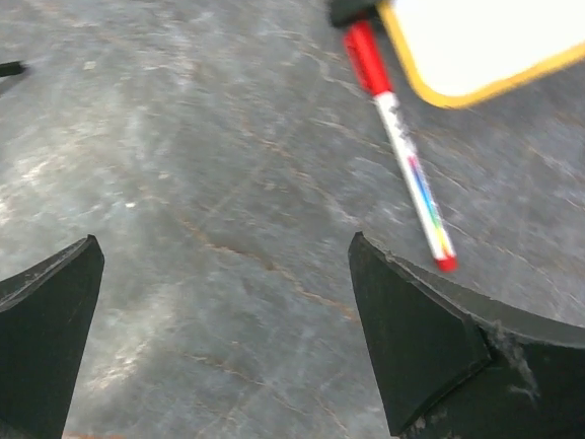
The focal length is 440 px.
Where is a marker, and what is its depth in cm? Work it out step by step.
Pixel: (359, 41)
Opposite edges: (353, 24), (445, 271)
Apparent span = sqrt((445 - 353)^2 + (271 - 24)^2) = 264 px
Actual span: about 14.1 cm
Depth = focal length * actual span / apparent span = 440 * 14.1 / 264 = 23.5 cm
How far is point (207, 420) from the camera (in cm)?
22.9
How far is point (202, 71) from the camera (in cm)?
24.1
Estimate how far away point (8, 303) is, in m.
0.088
